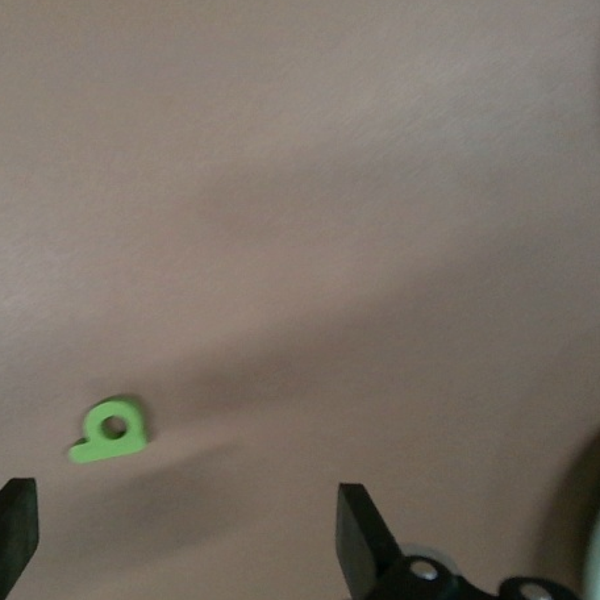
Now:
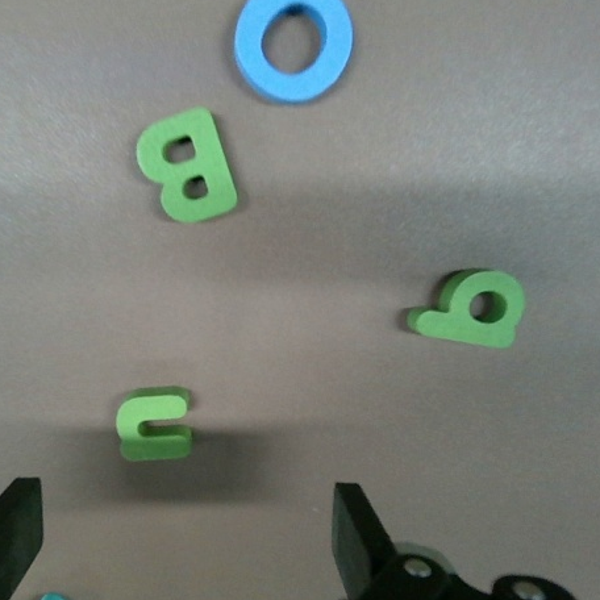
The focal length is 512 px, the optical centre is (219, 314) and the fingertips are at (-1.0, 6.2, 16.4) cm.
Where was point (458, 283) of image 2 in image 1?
[86, 419]
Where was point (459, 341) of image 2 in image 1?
[109, 457]
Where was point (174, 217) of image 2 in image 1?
out of view
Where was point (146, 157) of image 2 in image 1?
out of view
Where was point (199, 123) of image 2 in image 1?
out of view
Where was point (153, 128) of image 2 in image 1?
out of view
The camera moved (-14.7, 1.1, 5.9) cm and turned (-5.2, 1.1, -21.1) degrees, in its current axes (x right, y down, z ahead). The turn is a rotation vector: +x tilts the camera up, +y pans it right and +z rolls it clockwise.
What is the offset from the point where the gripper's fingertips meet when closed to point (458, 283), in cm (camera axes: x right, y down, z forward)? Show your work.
Same point in image 1: (86, 419)
Lens distortion: small
Corrected for the turn = (86, 419) rotated by (5.2, -1.1, 21.1) degrees = (57, 317)
Disparity in x = 57 - 458 = -401 px
Pixels from centre = 57 - 219 = -162 px
Depth = (focal length * move right - pixels from centre * move ahead) / disparity = (512 * (-14.7) - (-162) * 5.9) / (-401) = (-7526.4 - (-955.8)) / (-401) = -6570.6 / (-401) = 16.4 cm
Right of the camera = (x - centre x) * depth / focal length = (458 - 219) * 16.4 / 512 = 7.7 cm
Down from the camera = (y - centre y) * depth / focal length = (283 - 314) * 16.4 / 512 = -1.0 cm
From the fingertips = (right, down, depth) - fingertips = (7.7, -1.0, 16.4) - (-1.0, 6.2, 16.4) = (8.7, -7.2, 0.0) cm
If I closed now, would that point be between the fingertips? no
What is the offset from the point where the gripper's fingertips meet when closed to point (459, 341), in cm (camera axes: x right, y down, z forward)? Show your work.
Same point in image 1: (109, 457)
Lens distortion: small
Corrected for the turn = (109, 457) rotated by (5.2, -1.1, 21.1) degrees = (66, 360)
Disparity in x = 66 - 459 = -393 px
Pixels from centre = 66 - 219 = -153 px
Depth = (focal length * move right - pixels from centre * move ahead) / disparity = (512 * (-14.7) - (-153) * 5.9) / (-393) = (-7526.4 - (-902.7)) / (-393) = -6623.7 / (-393) = 16.9 cm
Right of the camera = (x - centre x) * depth / focal length = (459 - 219) * 16.9 / 512 = 7.9 cm
Down from the camera = (y - centre y) * depth / focal length = (341 - 314) * 16.9 / 512 = 0.9 cm
From the fingertips = (right, down, depth) - fingertips = (7.9, 0.9, 16.9) - (-1.0, 6.2, 16.4) = (8.9, -5.3, 0.5) cm
If I closed now, would that point be between the fingertips? no
